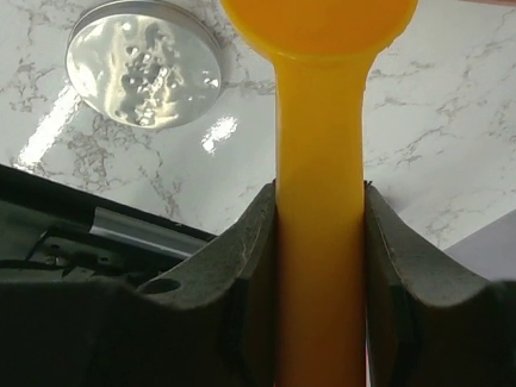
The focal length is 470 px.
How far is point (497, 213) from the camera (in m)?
0.448
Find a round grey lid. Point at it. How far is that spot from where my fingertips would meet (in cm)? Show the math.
Where the fingertips would meet: at (322, 195), depth: about 14.9 cm
Round grey lid: at (143, 62), depth: about 25.8 cm
Forward = object depth - fingertip depth = 25.8 - 14.9 = 10.9 cm
Right of the fingertips: about -10.1 cm
Down from the fingertips: about -5.8 cm
Distance = sqrt(forward^2 + right^2 + down^2) = sqrt(10.9^2 + (-10.1)^2 + (-5.8)^2) = 16.0 cm
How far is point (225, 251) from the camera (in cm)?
8.9
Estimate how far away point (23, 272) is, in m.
0.382
